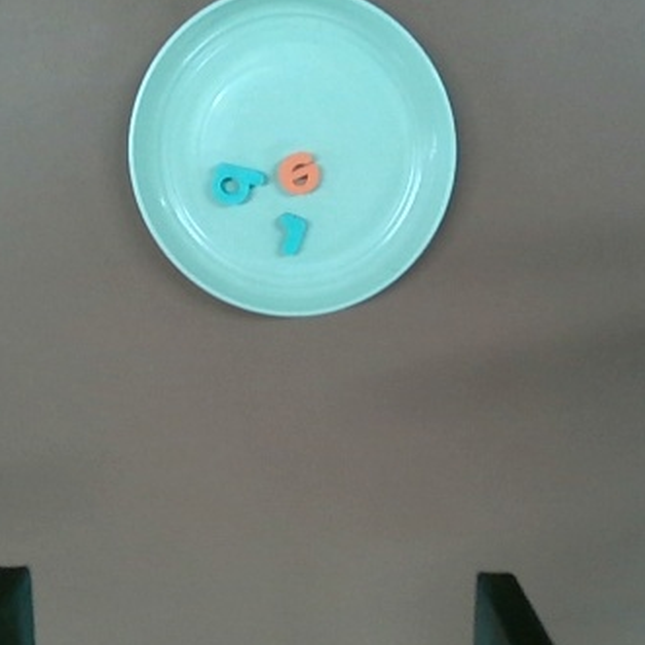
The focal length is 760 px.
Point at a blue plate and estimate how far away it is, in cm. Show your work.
Location: (281, 69)
Edge pixels: (129, 149), (455, 149)
Apparent size = 455 - 129 = 326 px
True size ≈ 19.7 cm
Depth = focal length * true size / apparent size = 760 * 19.7 / 326 = 45.9 cm
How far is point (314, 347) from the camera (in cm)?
51.4
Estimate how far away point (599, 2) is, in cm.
46.3
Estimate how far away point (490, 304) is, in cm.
50.9
